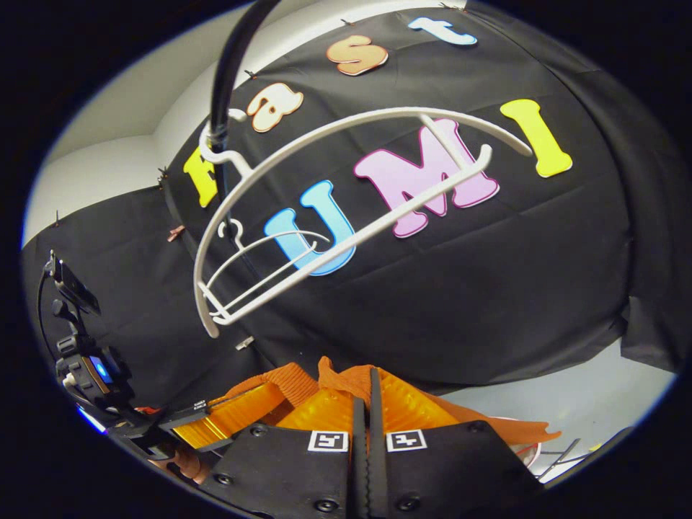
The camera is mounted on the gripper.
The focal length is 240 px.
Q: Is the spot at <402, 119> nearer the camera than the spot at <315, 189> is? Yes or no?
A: Yes
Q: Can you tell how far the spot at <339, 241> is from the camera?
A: 28.3 inches
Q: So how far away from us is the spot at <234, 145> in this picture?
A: 28.6 inches
